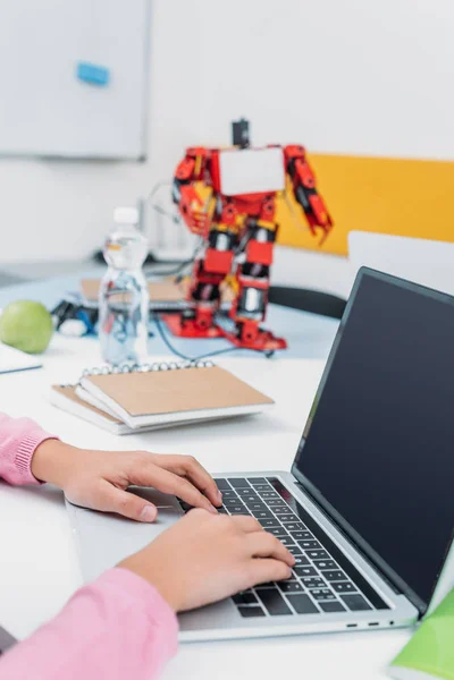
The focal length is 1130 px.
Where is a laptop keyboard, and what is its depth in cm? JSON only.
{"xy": [309, 552], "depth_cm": 99.2}
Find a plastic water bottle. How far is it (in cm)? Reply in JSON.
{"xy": [124, 292], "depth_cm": 170.5}
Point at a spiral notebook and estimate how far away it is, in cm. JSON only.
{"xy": [169, 394], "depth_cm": 129.1}
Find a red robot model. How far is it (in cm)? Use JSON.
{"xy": [240, 232], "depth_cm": 182.1}
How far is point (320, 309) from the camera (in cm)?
206.3
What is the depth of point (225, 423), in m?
1.311
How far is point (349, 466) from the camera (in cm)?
105.8
